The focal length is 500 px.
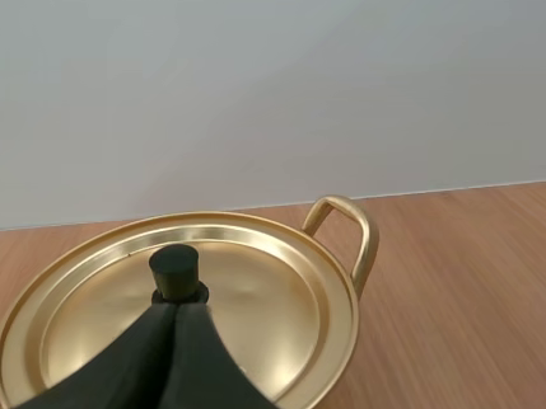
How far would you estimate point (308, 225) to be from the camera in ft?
0.939

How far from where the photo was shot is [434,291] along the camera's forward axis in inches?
13.47

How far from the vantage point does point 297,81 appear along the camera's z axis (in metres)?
0.395

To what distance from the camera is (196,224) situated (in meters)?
0.294

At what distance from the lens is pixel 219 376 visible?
8.0 cm

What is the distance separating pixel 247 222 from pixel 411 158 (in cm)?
20.6

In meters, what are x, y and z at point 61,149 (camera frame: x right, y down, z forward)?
(-0.176, -0.046, 0.399)

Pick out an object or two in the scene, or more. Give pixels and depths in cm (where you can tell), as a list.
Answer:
- black knob (175, 274)
- lid (257, 302): 24.7 cm

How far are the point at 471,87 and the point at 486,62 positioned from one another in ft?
0.070

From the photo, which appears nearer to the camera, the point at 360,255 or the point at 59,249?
the point at 360,255

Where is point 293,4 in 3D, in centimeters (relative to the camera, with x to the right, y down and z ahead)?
(1.5, -14.8, 36.4)

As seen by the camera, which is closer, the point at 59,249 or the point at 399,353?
the point at 399,353

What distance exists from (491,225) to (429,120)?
0.326 feet

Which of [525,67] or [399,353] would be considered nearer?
[399,353]

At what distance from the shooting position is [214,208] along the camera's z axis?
44.6 centimetres

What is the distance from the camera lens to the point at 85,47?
36.0cm

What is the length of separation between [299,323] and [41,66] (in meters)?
0.280

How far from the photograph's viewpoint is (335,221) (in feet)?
1.384
